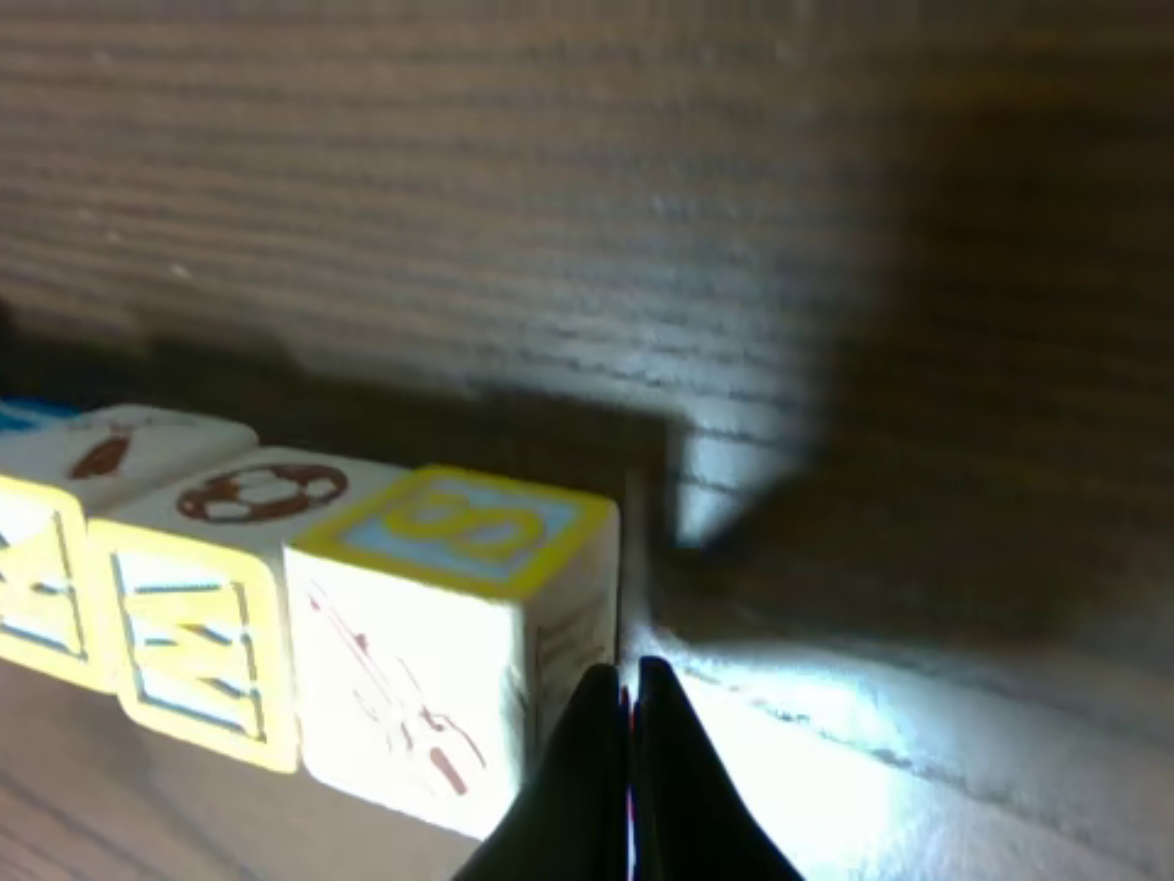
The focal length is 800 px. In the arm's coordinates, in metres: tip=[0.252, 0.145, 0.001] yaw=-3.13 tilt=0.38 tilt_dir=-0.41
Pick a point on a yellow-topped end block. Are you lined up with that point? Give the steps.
Yellow-topped end block: at (461, 551)
Going straight down, the gripper lands at: (651, 664)
Gap right in the picture ≈ -0.015 m
Gap up in the picture ≈ 0.024 m
Picture right, in the arm's axes = (cos(yaw), sin(yaw)) = (cos(-3.13), sin(-3.13)) = (-1.000, -0.012)
Picture up, in the arm's axes = (-sin(yaw), cos(yaw)) = (0.012, -1.000)
Move = gap right * picture right + gap up * picture up = -0.015 * (-1.000, -0.012) + 0.024 * (0.012, -1.000) = (0.015, -0.024) m
Goal = tip + move = (0.252, 0.145) + (0.015, -0.024) = (0.267, 0.121) m
Distance to move = sqrt(0.015^2 + (-0.024)^2) = 0.028 m
Lined up (within 0.02 m)? 0.028 >= 0.02, so no
